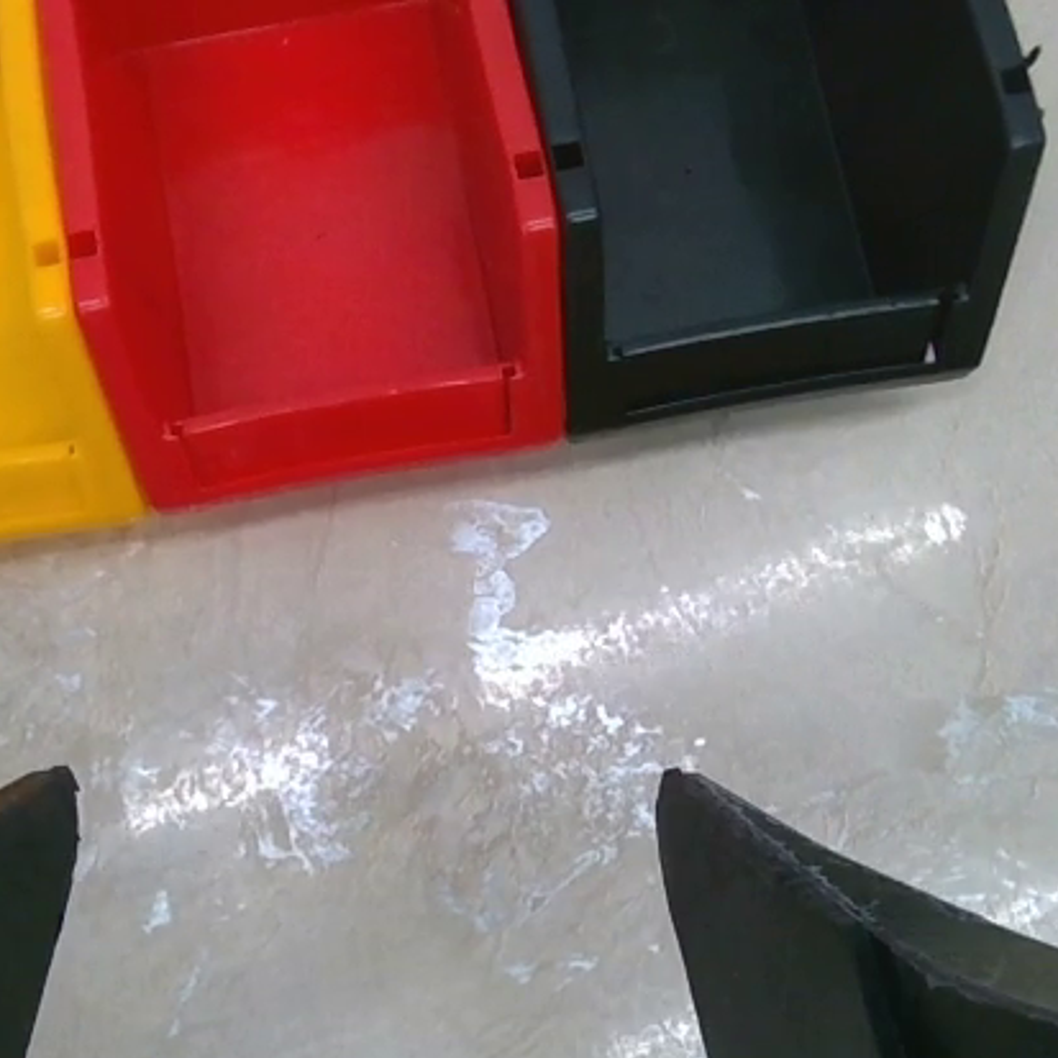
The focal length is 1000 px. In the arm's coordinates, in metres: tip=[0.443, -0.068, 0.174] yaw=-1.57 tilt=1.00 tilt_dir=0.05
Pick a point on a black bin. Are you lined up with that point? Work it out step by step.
Black bin: pixel (797, 178)
Going straight down, the gripper lands at: (419, 785)
Gap right in the picture ~ 0.123 m
Gap up in the picture ~ 0.194 m
Picture right, in the arm's axes = (cos(yaw), sin(yaw)) = (cos(-1.57), sin(-1.57)) = (0.001, -1.000)
Picture up, in the arm's axes = (-sin(yaw), cos(yaw)) = (1.000, 0.001)
Move = gap right * picture right + gap up * picture up = 0.123 * (0.001, -1.000) + 0.194 * (1.000, 0.001) = (0.194, -0.123) m
New position = tip + move = (0.443, -0.068) + (0.194, -0.123) = (0.637, -0.191) m
Length of the move = sqrt(0.194**2 + (-0.123)**2) = 0.230 m
Lined up (within 0.02 m)? 0.230 >= 0.02, so no
